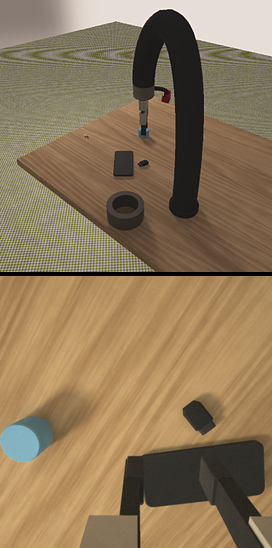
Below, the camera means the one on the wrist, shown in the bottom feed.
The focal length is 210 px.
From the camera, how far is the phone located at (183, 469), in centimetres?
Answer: 24.8 centimetres
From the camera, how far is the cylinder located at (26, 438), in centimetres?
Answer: 22.0 centimetres
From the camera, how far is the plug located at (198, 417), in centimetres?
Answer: 23.1 centimetres
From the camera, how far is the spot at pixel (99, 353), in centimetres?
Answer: 22.9 centimetres
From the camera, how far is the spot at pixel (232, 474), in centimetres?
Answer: 24.7 centimetres
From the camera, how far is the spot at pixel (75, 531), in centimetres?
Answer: 28.4 centimetres
